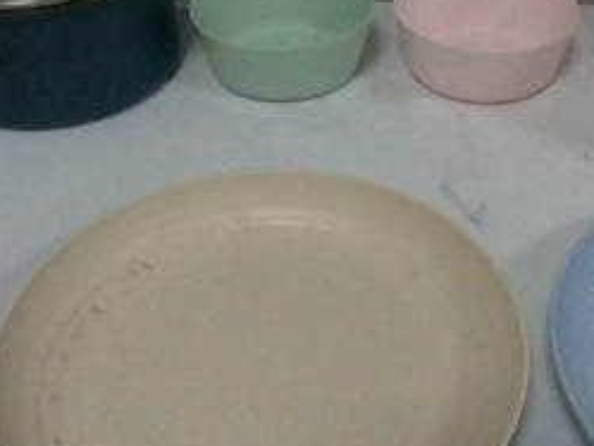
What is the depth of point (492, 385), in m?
0.394
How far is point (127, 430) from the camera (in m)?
0.387
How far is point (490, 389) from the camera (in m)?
0.393
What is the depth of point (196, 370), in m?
0.421
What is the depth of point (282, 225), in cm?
49.8
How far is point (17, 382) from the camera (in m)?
0.387
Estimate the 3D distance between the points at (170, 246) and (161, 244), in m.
0.005
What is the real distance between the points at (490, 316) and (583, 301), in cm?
4.5
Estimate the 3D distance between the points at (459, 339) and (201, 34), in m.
0.275
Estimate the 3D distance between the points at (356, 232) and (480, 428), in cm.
13.3
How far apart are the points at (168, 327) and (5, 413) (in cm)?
8.6
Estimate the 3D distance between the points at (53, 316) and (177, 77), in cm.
22.6
